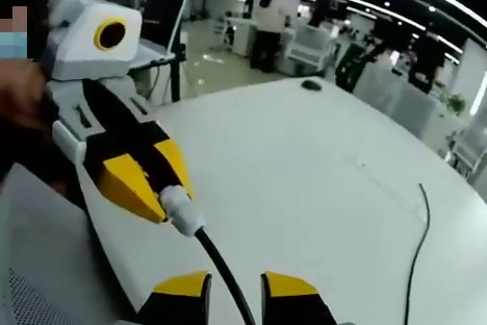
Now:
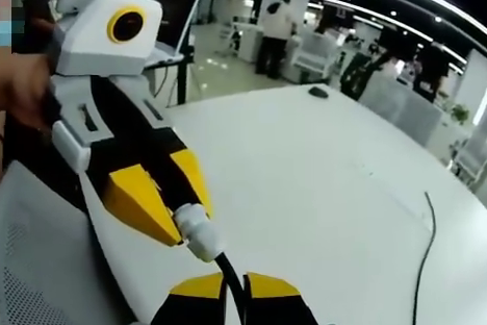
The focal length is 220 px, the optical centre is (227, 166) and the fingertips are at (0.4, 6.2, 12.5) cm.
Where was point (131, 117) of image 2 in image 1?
[120, 113]
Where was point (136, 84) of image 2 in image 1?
[123, 85]
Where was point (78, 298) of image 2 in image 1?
[78, 289]
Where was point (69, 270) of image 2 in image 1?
[69, 264]
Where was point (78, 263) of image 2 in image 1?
[77, 257]
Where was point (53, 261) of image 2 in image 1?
[54, 256]
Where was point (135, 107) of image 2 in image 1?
[123, 105]
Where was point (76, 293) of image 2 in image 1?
[76, 285]
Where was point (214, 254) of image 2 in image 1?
[194, 228]
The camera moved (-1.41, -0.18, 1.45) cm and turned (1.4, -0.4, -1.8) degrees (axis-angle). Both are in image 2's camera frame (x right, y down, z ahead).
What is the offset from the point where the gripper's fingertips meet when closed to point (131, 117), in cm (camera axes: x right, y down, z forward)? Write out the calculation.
In image 1: (120, 113)
Lens distortion: too large to triangulate
Depth by eye: about 13.6 cm
Right of the camera: about -6.4 cm
Down from the camera: about -3.3 cm
Offset = (right, down, depth) - fingertips = (-6.4, -3.3, 13.6) - (0.4, 6.2, 12.5) = (-6.8, -9.5, 1.1) cm
Would closing now pinch that exact spot? no
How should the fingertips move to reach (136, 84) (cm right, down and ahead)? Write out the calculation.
In image 1: (123, 85)
Lens distortion: too large to triangulate
Depth by eye: about 15.0 cm
Right of the camera: about -6.9 cm
Down from the camera: about -6.3 cm
Offset = (right, down, depth) - fingertips = (-6.9, -6.3, 15.0) - (0.4, 6.2, 12.5) = (-7.3, -12.5, 2.5) cm
Would closing now pinch that exact spot? no
